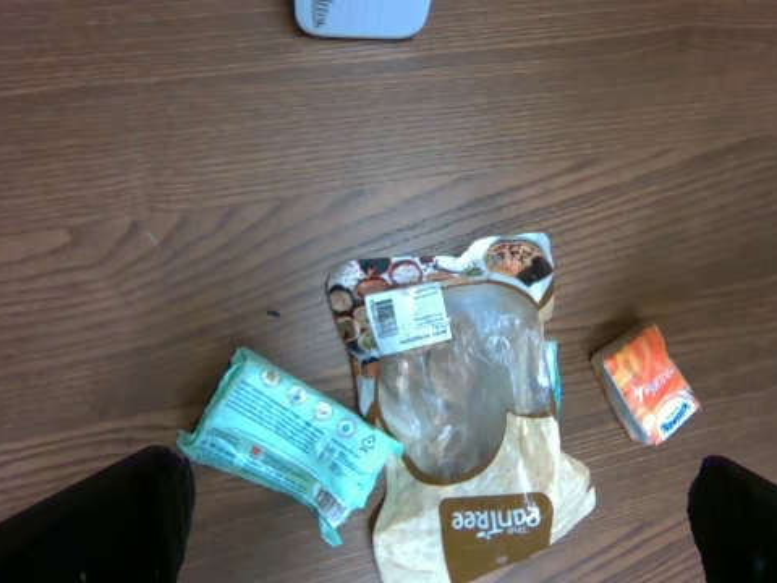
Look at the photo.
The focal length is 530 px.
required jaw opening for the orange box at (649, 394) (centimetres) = 5
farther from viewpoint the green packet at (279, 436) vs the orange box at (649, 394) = orange box
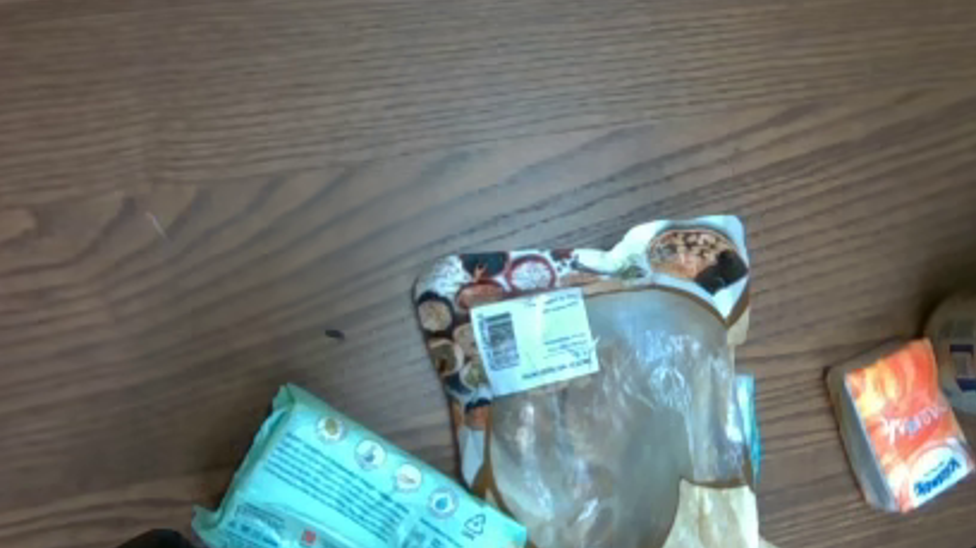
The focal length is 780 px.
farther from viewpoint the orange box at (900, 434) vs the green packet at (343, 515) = orange box
